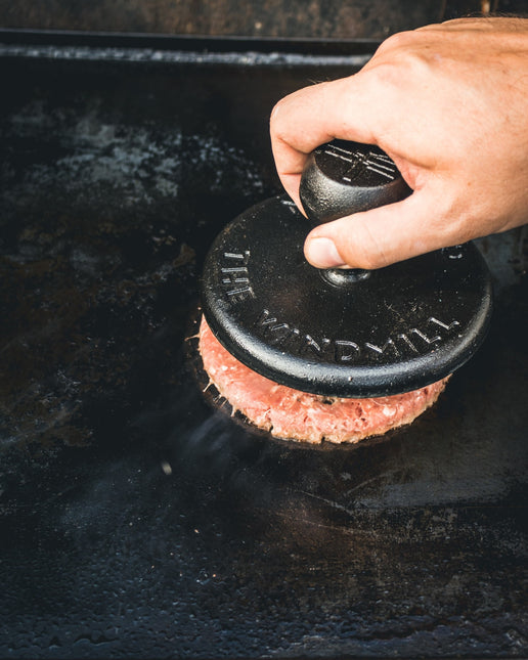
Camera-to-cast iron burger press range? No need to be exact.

around 16 in

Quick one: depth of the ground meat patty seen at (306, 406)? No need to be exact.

around 16 in

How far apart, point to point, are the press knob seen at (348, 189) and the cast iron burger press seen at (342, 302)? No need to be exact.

around 3 in

